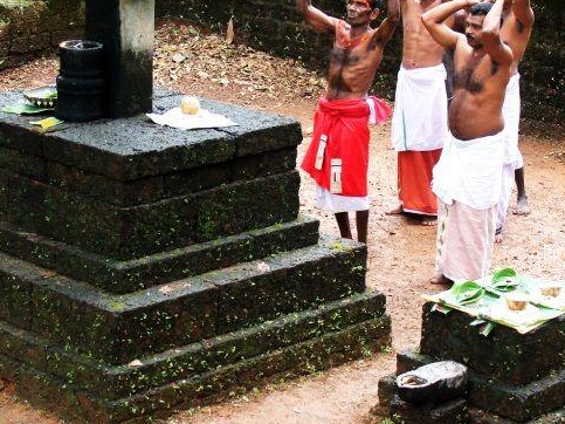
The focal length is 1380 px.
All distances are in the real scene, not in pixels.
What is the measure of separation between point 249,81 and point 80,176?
565 centimetres

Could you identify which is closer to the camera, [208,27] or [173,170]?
[173,170]

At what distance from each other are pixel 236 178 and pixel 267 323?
71 cm

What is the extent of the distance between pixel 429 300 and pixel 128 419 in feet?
4.61

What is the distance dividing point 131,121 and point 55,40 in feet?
18.7

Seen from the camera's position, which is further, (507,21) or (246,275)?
(507,21)

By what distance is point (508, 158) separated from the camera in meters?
8.84

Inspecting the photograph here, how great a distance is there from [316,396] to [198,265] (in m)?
0.83

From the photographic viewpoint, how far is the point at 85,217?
6.22 m

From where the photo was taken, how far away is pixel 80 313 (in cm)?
607

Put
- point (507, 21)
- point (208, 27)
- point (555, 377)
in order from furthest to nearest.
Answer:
point (208, 27)
point (507, 21)
point (555, 377)

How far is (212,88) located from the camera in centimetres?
1163

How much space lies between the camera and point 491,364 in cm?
583

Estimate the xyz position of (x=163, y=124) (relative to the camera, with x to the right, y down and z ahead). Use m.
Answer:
(-0.56, -0.41, 6.49)

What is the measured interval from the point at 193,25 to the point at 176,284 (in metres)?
6.44

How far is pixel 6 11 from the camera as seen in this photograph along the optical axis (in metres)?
11.6

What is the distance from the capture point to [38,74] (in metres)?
11.7

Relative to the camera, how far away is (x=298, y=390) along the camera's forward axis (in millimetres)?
6551

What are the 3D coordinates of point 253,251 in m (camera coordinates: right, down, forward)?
(-0.14, 0.19, 6.63)

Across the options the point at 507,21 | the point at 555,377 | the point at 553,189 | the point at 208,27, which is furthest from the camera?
the point at 208,27

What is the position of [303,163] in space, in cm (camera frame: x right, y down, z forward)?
(13, -29, 831)

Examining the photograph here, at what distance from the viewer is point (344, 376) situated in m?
6.73

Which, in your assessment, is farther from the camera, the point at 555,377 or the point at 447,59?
the point at 447,59
